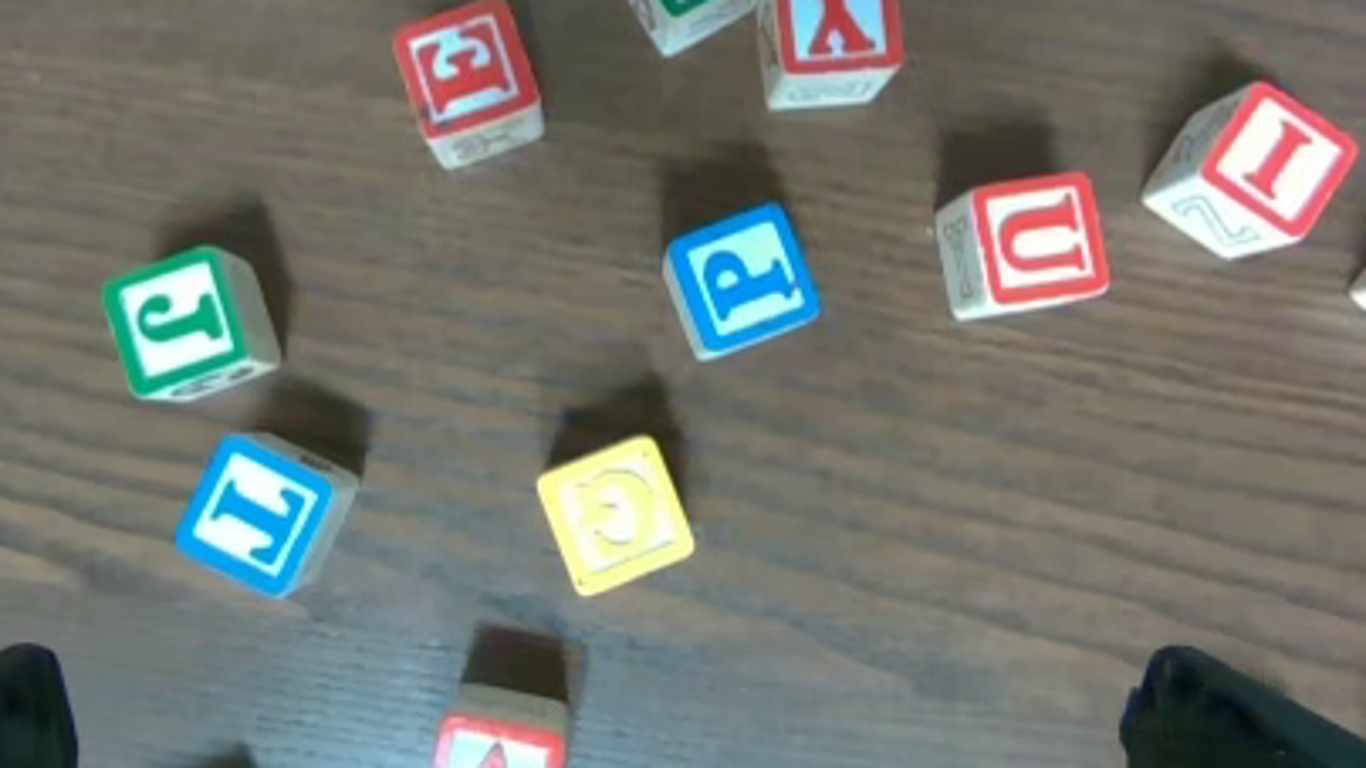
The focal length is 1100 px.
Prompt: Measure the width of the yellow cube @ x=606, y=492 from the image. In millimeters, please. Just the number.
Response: 30

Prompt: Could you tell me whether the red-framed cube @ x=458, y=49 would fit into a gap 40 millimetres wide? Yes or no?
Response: yes

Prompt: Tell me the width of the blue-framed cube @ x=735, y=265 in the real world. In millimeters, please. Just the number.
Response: 33

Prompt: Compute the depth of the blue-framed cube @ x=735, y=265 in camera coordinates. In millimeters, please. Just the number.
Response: 266

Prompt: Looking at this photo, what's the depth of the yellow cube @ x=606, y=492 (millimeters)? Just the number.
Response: 261

